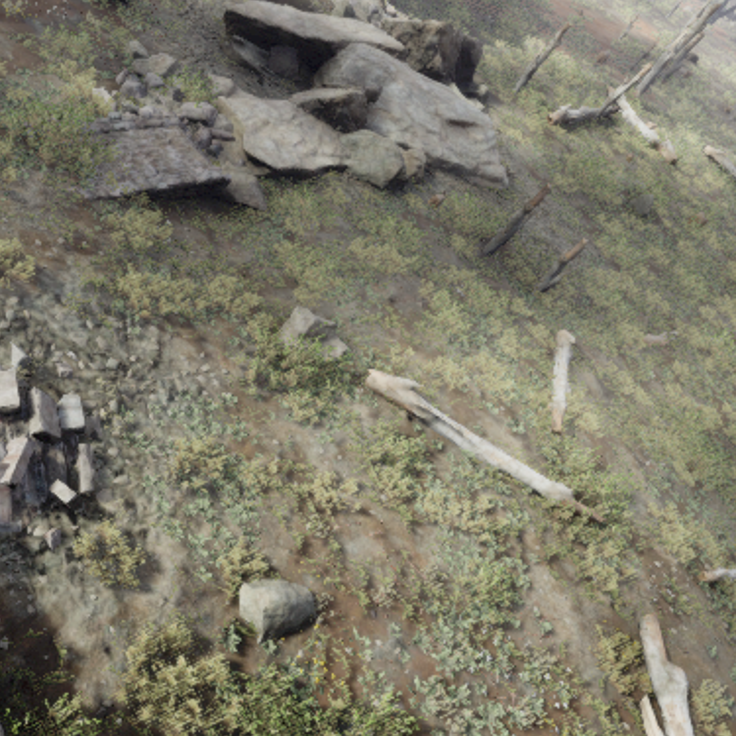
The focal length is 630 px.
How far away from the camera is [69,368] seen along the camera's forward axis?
28.1 feet

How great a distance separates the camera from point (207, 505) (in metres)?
8.64

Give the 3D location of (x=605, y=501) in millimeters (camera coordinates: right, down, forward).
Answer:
(4233, 2481, 11897)

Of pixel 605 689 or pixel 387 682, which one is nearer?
pixel 387 682

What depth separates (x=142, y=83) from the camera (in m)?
15.0

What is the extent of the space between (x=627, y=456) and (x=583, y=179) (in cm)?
1499

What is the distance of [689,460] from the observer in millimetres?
15516

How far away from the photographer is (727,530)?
14.1 metres

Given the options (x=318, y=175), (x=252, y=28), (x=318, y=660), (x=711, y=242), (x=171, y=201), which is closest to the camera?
(x=318, y=660)

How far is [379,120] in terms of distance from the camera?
19003 mm

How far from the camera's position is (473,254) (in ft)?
57.5

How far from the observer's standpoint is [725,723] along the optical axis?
955 centimetres

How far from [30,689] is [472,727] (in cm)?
553

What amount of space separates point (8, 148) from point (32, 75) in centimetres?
310

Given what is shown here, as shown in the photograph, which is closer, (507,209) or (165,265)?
(165,265)

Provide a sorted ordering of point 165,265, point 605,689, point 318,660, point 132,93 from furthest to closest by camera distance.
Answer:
point 132,93 > point 165,265 > point 605,689 > point 318,660

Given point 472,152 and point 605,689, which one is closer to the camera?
point 605,689

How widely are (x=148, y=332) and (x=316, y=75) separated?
13016 mm

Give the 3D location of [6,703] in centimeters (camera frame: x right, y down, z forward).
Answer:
(-360, 335, 564)

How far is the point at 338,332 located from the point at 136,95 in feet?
24.3

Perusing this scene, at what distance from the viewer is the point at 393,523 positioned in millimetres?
9977

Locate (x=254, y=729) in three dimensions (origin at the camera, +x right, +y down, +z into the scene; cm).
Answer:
(-133, 418, 685)

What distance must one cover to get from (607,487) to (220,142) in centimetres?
1134
